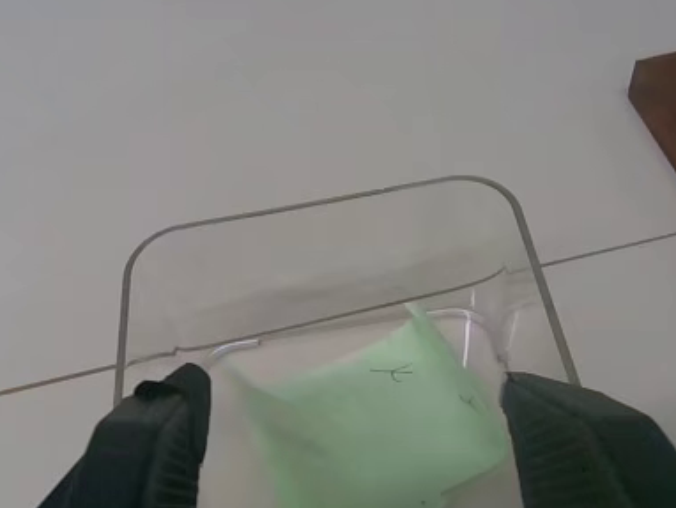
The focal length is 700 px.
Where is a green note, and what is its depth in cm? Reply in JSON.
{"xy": [372, 436], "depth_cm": 19.1}
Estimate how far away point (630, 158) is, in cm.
24.4
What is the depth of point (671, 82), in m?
0.245
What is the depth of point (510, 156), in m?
0.255
